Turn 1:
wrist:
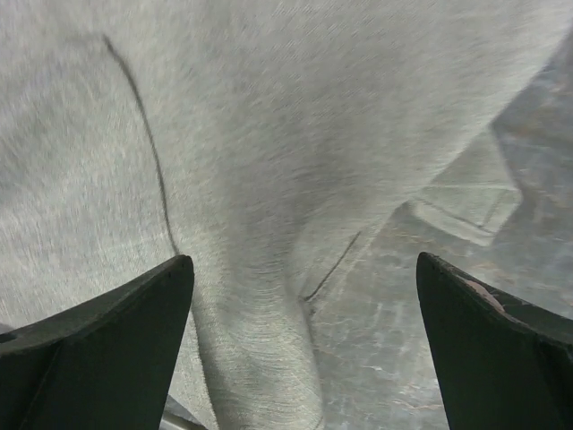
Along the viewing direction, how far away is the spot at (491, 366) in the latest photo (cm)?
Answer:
8.6 cm
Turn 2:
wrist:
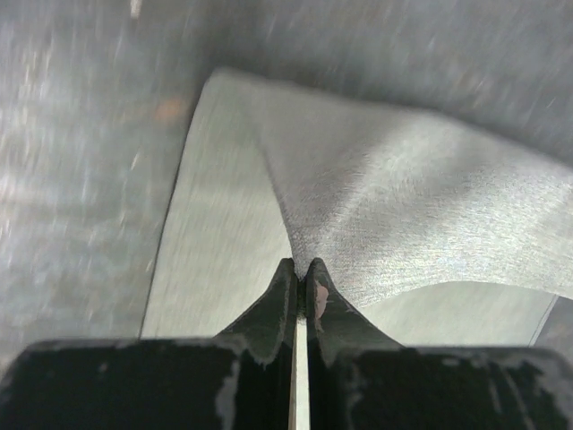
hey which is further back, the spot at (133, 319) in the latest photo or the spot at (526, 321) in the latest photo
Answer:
the spot at (526, 321) in the latest photo
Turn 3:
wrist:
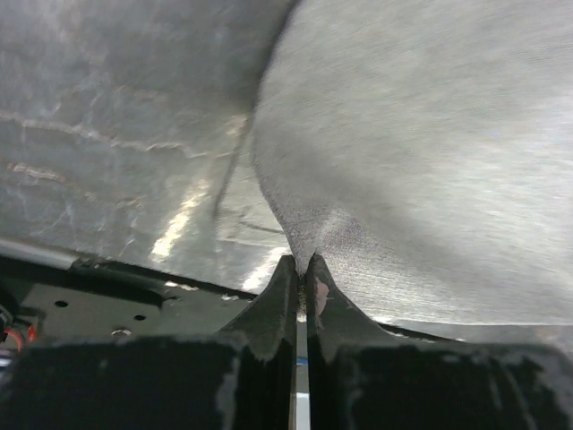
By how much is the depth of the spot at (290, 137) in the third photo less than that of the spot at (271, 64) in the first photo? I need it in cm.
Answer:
5.3 cm
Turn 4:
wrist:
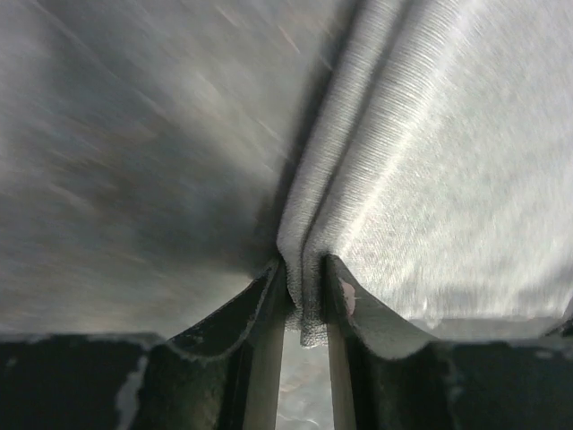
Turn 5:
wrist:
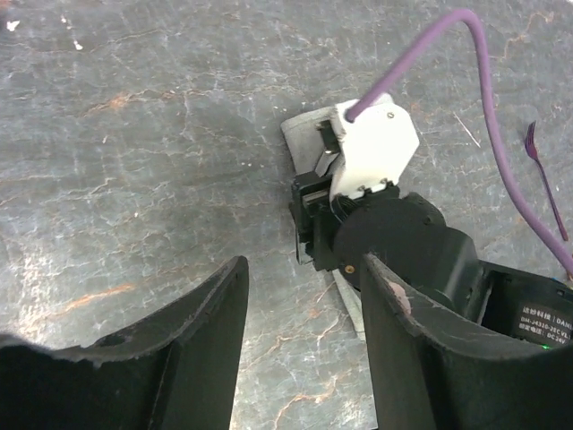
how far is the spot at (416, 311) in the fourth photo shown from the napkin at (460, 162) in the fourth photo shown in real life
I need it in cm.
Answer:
8.4 cm
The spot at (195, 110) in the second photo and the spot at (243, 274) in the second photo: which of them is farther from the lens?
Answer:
the spot at (243, 274) in the second photo
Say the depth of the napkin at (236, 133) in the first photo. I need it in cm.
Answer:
21.2 cm
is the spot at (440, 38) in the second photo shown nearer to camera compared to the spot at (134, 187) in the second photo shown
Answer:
no
